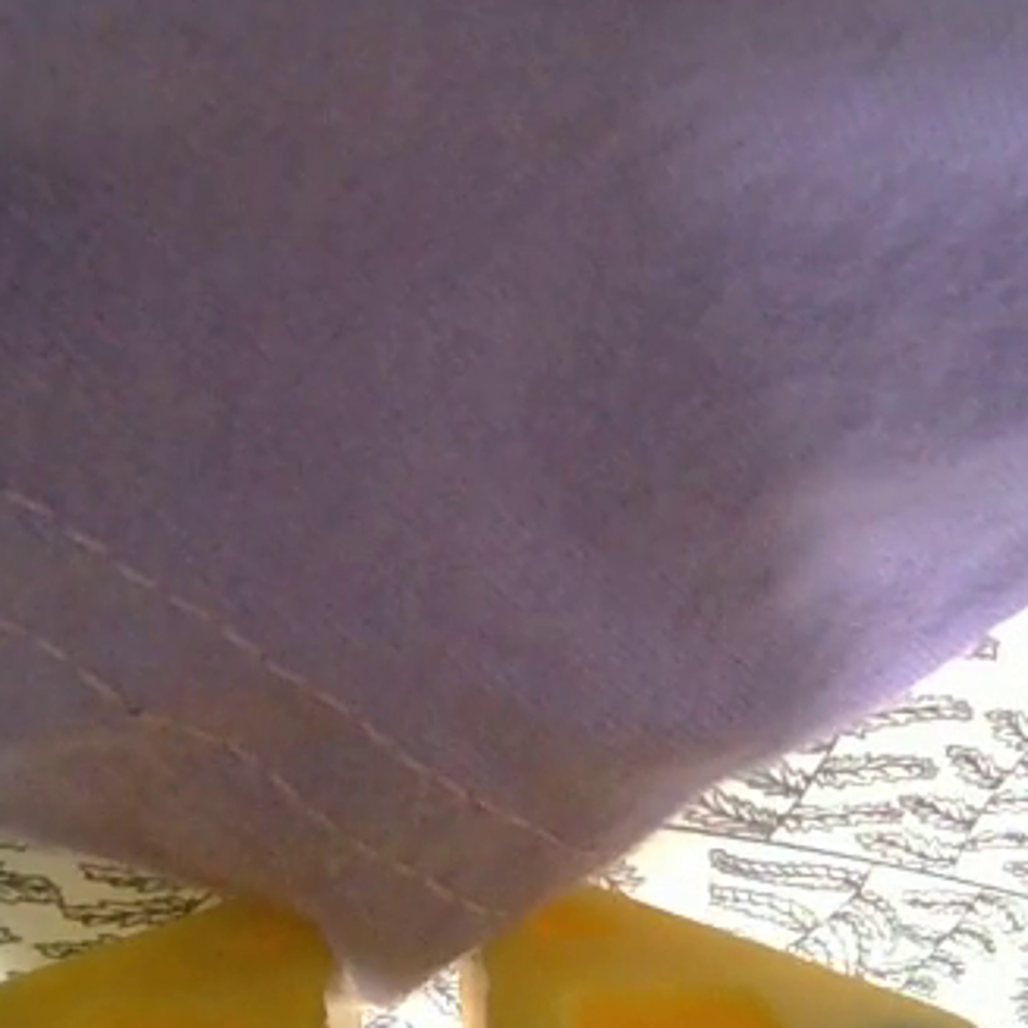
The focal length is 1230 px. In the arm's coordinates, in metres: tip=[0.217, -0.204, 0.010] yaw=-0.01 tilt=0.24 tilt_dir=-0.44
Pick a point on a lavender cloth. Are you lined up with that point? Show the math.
Lavender cloth: at (287, 306)
Where the gripper would land: (408, 912)
Error right in the picture ≈ -0.006 m
Error up in the picture ≈ 0.051 m
Picture right, in the arm's axes = (cos(yaw), sin(yaw)) = (cos(-0.01), sin(-0.01)) = (1.000, -0.010)
Picture up, in the arm's axes = (-sin(yaw), cos(yaw)) = (0.010, 1.000)
Move = error right × picture right + error up × picture up = -0.006 × (1.000, -0.010) + 0.051 × (0.010, 1.000) = (-0.005, 0.051) m
New position = tip + move = (0.217, -0.204) + (-0.005, 0.051) = (0.212, -0.153) m
Length of the move = √((-0.005)² + 0.051²) = 0.051 m
Lined up (within 0.02 m)? 0.051 ≥ 0.02, so no
